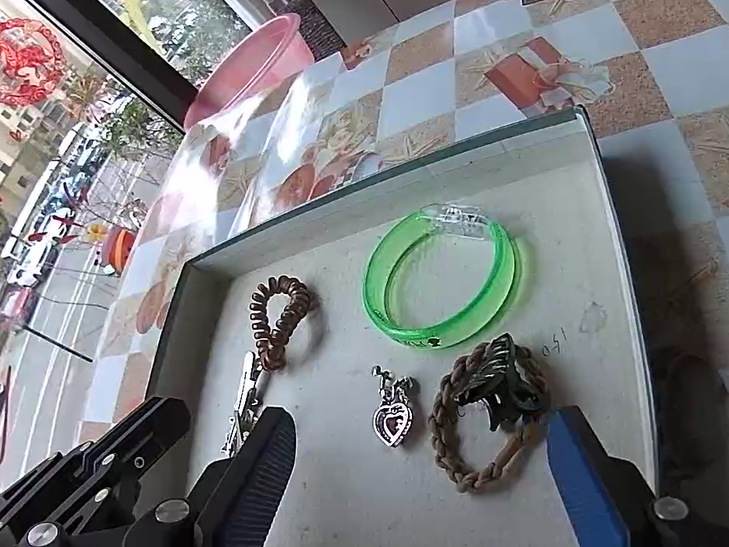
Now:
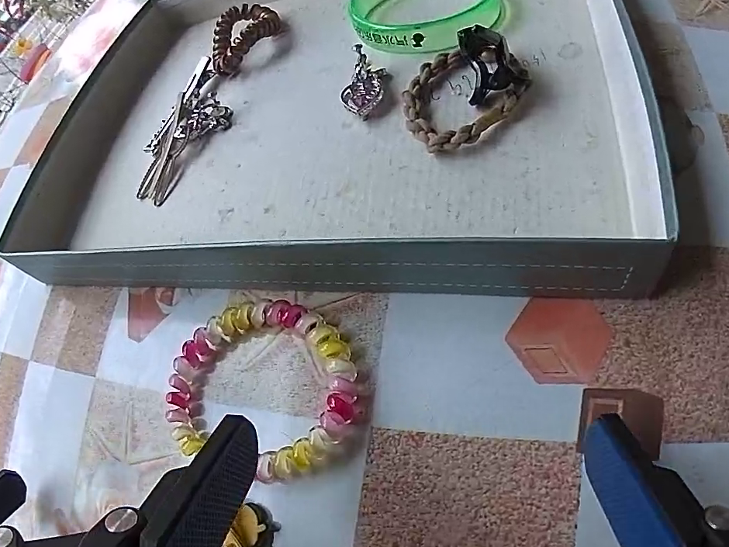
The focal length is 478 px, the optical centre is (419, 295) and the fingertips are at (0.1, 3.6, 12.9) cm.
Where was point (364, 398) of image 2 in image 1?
out of view
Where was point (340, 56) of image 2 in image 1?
[368, 355]
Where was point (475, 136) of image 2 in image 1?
[497, 473]
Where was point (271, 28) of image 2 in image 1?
[303, 305]
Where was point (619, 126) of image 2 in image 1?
[645, 440]
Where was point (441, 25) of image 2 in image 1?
[453, 323]
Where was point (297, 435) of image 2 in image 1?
out of view
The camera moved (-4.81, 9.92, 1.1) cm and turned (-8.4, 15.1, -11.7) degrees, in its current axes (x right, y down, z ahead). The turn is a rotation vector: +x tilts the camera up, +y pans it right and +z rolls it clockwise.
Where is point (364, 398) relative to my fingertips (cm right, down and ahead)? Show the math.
Match in image 1: out of view, so can't triangulate
Depth by eye: about 14.5 cm
Right of the camera = (x - centre x) * depth / focal length = (364 - 419) * 14.5 / 478 = -1.7 cm
Down from the camera = (y - centre y) * depth / focal length = (398 - 295) * 14.5 / 478 = 3.1 cm
From the fingertips = (right, down, depth) - fingertips = (-1.7, 3.1, 14.5) - (0.1, 3.6, 12.9) = (-1.8, -0.5, 1.6) cm
Would closing now pinch that exact spot? no
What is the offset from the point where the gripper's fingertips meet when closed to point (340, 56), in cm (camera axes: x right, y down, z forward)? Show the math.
Match in image 1: (368, 355)
Lens distortion: too large to triangulate
Depth by eye: about 21.0 cm
Right of the camera: about -3.8 cm
Down from the camera: about -11.7 cm
From the fingertips = (right, down, depth) - fingertips = (-3.8, -11.7, 21.0) - (0.1, 3.6, 12.9) = (-3.9, -15.3, 8.1) cm
Would closing now pinch that exact spot? no
